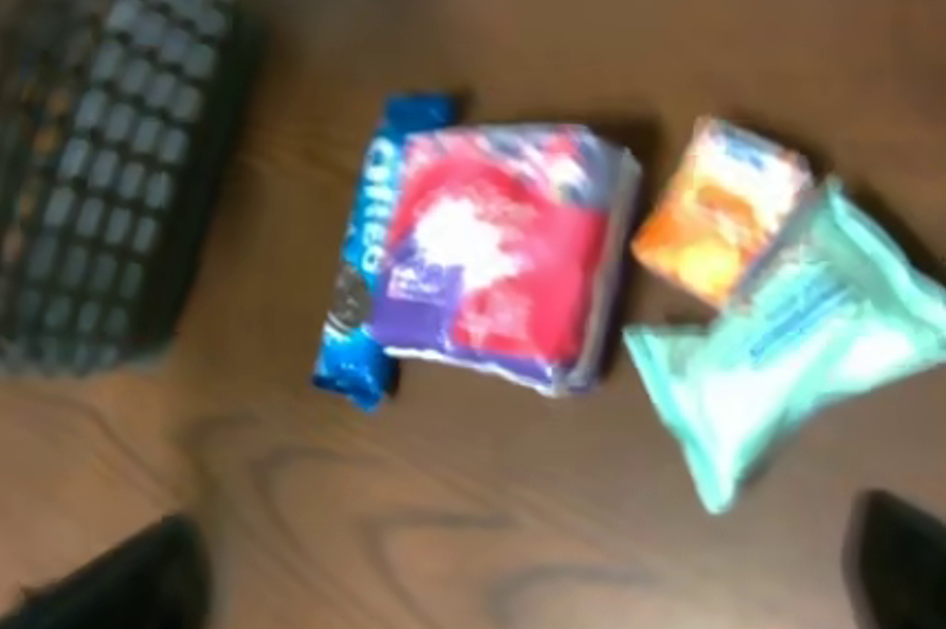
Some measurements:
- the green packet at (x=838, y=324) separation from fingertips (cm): 21.9
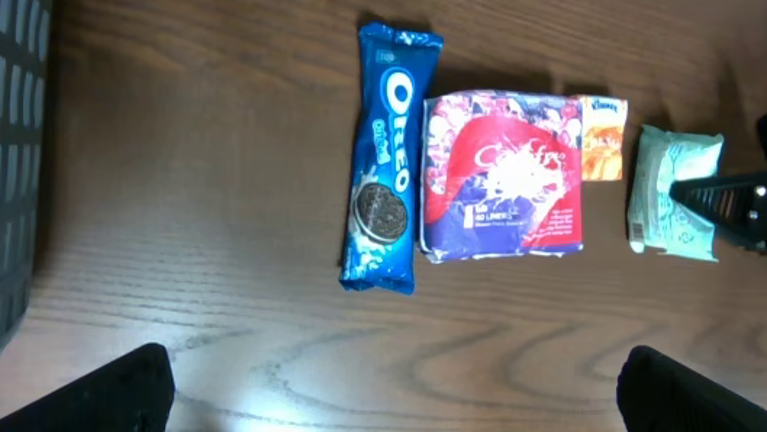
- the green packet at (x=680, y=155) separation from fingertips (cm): 42.7
